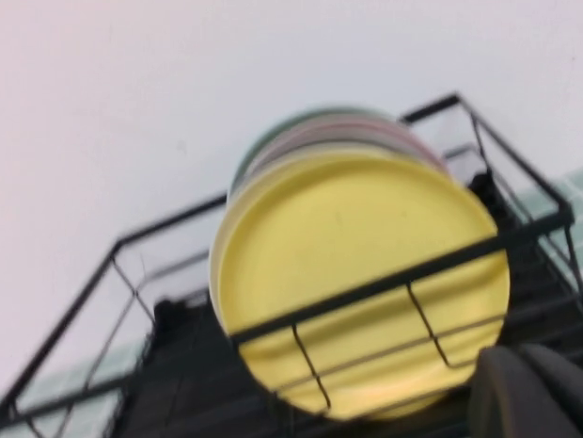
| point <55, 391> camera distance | 68.6 centimetres |
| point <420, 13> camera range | 52.8 centimetres |
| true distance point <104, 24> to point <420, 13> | 29.3 centimetres |
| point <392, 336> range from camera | 41.0 centimetres |
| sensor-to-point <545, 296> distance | 44.1 centimetres |
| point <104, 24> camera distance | 53.7 centimetres |
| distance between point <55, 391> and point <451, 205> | 54.5 centimetres |
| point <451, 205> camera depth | 37.2 centimetres |
